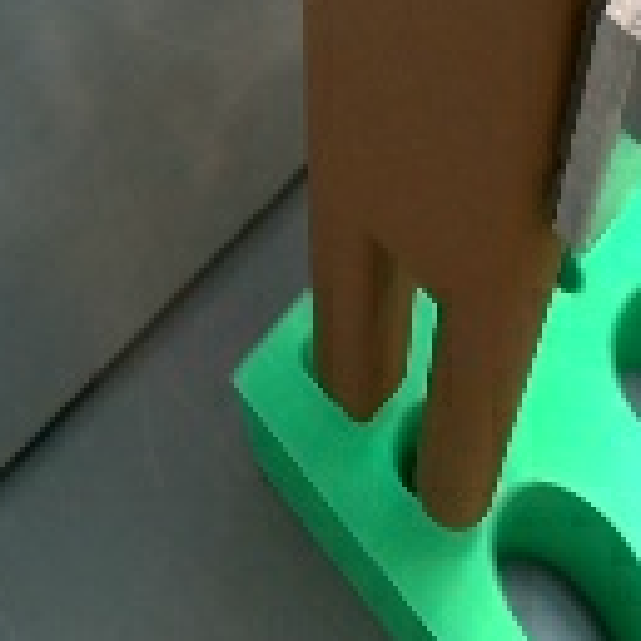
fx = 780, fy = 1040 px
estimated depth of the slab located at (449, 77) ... 0.13 meters
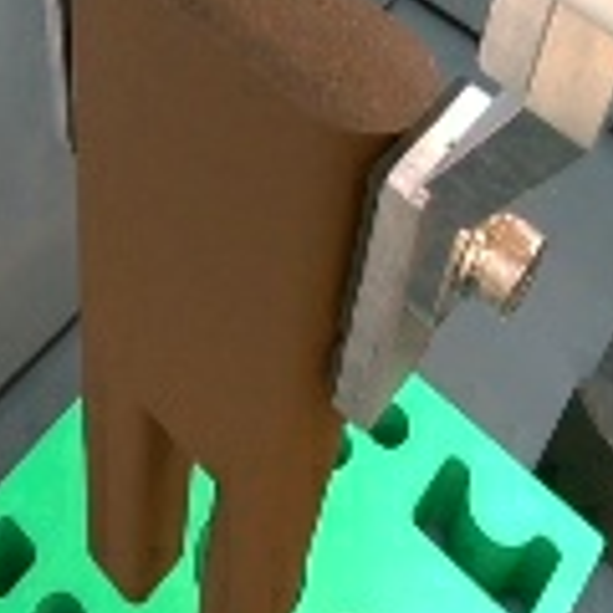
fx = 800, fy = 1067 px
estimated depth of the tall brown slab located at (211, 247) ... 0.14 meters
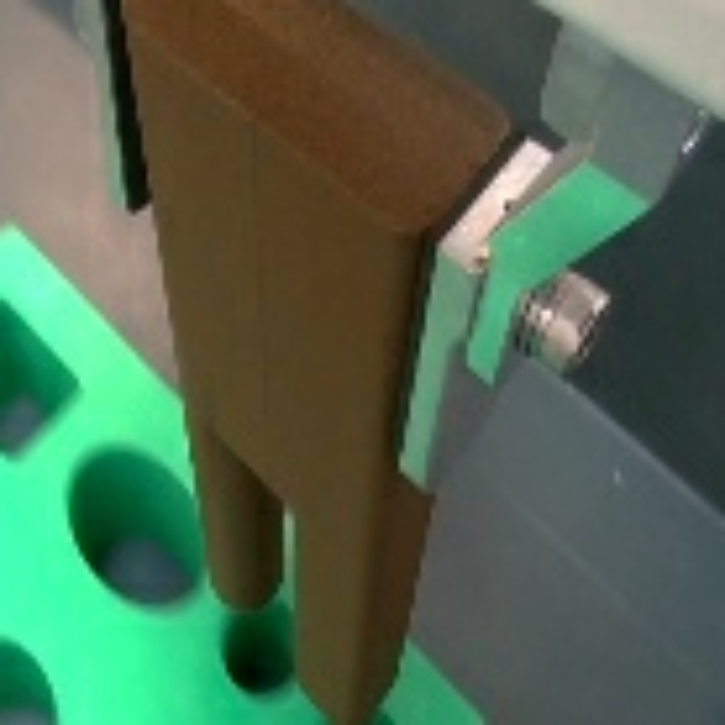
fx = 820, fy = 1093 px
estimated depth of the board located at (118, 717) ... 0.23 meters
